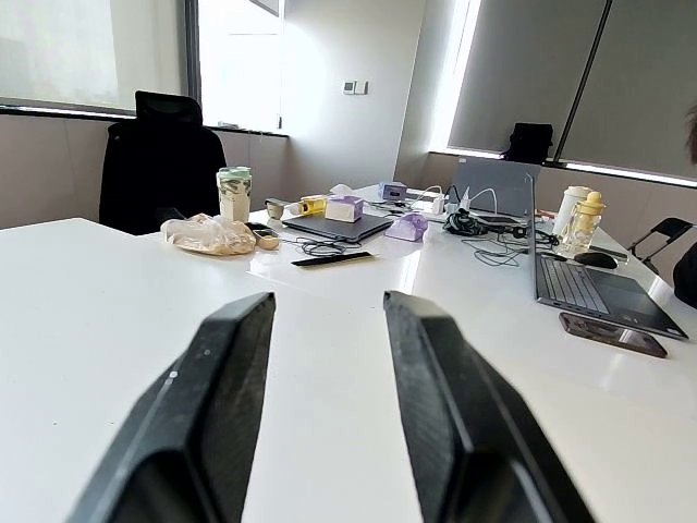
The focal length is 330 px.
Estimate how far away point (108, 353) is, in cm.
36.9
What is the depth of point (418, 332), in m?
0.071
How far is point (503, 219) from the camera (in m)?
1.158
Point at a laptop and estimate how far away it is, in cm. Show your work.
Pixel: (313, 223)
Endpoints: (296, 228), (383, 228)
Apparent size = 383 − 296 = 87 px
Physical size ≈ 25.2 cm
Distance = focal length × physical size / apparent size = 330 × 25.2 / 87 = 95.6 cm
